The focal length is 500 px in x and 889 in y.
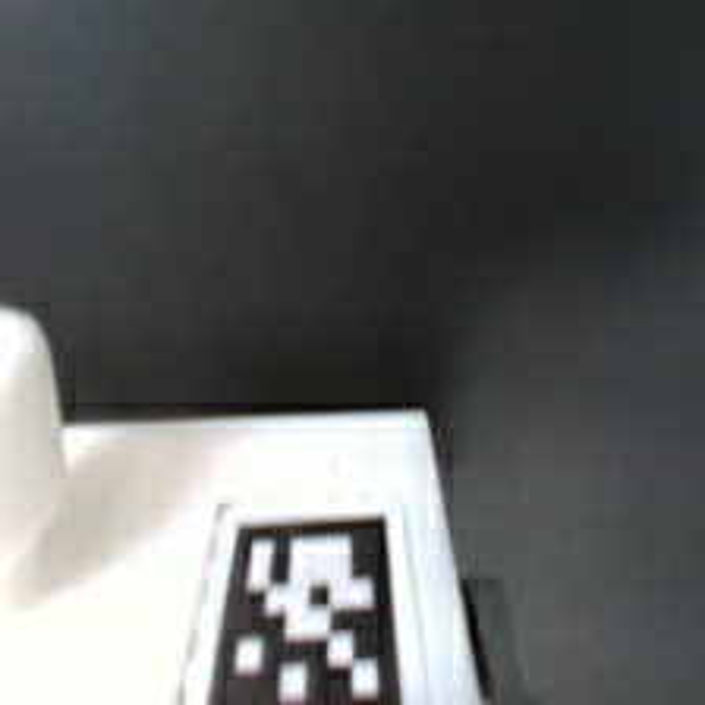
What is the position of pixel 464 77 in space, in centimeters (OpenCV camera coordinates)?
(2.1, -3.0, 9.9)

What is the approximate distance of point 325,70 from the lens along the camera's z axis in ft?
0.322

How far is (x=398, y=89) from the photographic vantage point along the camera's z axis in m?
0.099

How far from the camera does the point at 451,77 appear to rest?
0.099 metres

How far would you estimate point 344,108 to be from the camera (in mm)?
100

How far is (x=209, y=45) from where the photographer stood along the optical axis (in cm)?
9.6

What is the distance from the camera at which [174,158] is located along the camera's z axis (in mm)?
101

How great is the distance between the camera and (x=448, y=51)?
9.8 centimetres

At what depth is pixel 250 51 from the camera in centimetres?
9.7

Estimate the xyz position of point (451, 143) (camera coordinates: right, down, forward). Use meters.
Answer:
(0.019, -0.023, 0.101)

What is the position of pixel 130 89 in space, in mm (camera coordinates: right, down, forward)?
(-44, -28, 98)

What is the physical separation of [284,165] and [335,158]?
10 millimetres

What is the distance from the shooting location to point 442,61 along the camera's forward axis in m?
0.098
